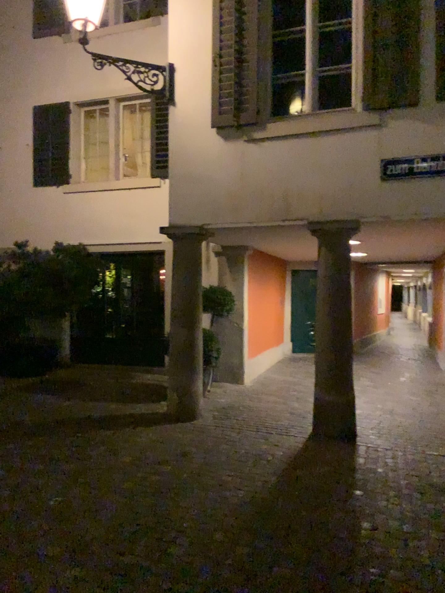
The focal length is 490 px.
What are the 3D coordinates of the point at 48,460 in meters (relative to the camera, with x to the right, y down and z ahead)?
(-1.45, 1.43, 4.11)

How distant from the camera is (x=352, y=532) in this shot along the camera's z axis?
3078 mm

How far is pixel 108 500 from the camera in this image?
3441mm

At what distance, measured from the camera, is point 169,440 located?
4.74 metres

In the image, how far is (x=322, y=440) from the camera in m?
4.73

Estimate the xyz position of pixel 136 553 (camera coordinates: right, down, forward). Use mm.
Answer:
(-485, 1507, 2797)

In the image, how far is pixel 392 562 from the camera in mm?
2779

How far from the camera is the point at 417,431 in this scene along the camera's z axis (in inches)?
194

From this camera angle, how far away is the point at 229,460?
4.21 metres

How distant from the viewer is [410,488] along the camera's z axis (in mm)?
3727

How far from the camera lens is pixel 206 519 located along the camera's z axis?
3.21 m

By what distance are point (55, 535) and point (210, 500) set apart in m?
1.06

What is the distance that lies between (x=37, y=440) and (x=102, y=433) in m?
0.62

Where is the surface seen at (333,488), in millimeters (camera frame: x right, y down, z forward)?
(850, 1506, 3707)
